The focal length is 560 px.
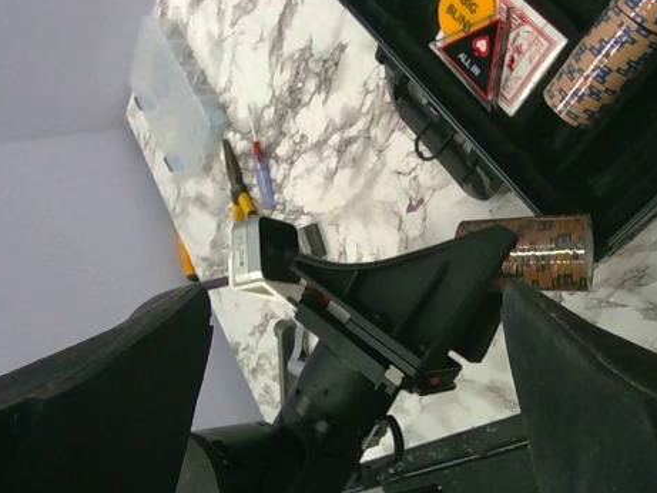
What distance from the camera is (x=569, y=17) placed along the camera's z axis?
0.336 meters

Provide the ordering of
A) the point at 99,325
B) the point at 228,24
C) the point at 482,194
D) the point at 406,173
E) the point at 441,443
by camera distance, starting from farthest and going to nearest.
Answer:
the point at 99,325 → the point at 228,24 → the point at 441,443 → the point at 406,173 → the point at 482,194

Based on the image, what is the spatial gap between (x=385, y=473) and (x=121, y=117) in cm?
78.4

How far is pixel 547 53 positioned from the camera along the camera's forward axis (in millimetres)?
349

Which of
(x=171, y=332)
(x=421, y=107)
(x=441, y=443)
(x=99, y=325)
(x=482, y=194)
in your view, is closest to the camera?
(x=171, y=332)

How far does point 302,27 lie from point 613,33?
36.1cm

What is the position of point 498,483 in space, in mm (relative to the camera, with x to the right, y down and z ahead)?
(163, 228, 531)

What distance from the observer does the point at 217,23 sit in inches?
28.07

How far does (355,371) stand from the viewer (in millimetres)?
306

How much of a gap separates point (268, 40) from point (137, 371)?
1.932ft

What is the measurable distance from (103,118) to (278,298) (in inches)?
32.40

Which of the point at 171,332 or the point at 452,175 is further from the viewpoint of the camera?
the point at 452,175

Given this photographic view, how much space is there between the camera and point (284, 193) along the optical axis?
0.691 metres

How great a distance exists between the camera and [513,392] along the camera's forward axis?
48.5 centimetres

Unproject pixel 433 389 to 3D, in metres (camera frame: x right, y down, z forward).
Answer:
(0.057, 0.077, 0.298)

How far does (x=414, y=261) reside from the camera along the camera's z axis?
0.960 ft

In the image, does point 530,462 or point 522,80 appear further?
point 530,462

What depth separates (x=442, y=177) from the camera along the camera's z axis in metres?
0.484

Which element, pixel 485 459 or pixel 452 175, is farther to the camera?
pixel 485 459

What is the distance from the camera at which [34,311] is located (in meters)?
0.883

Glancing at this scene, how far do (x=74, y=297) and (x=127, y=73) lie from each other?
38.0 cm

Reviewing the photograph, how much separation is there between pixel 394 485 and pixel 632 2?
57.5cm

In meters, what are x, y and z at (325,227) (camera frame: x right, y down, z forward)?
(-0.002, -0.022, 0.641)
